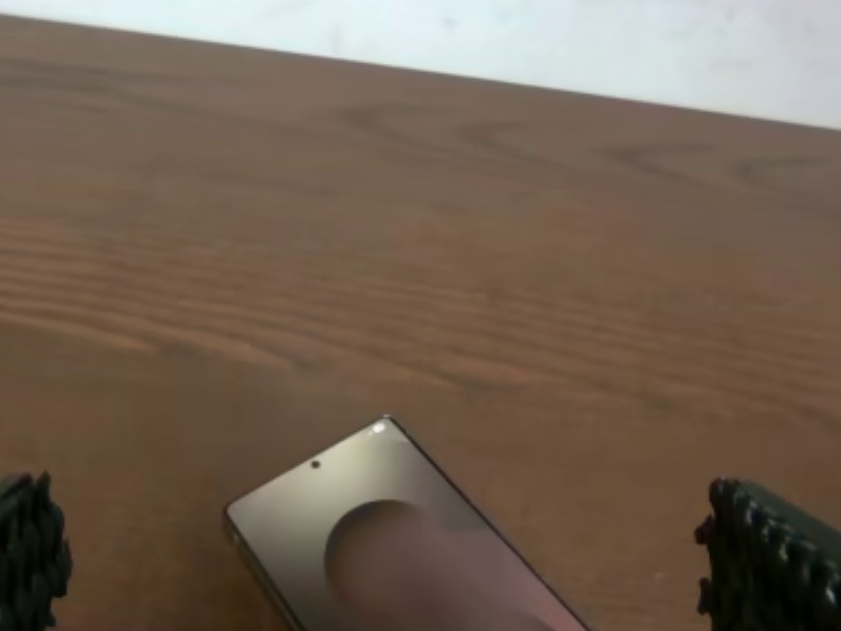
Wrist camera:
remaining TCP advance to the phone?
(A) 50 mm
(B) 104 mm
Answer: B
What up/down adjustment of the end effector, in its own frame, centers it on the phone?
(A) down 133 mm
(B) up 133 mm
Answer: A
